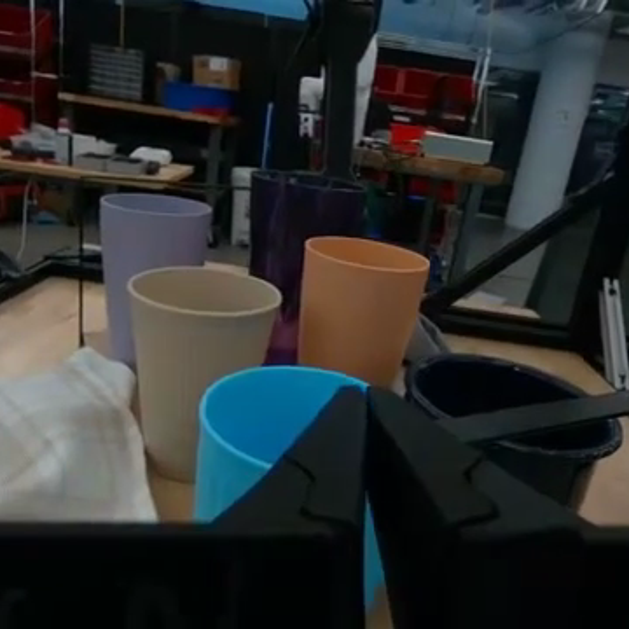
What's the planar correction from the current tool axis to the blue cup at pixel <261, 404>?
left by 39 millimetres, down by 71 millimetres
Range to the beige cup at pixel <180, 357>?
291 millimetres
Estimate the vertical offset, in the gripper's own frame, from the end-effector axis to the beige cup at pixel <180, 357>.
down by 62 millimetres
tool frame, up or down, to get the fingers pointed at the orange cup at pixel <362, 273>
down
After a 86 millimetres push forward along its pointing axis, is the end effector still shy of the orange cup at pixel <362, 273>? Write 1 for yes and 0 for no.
1
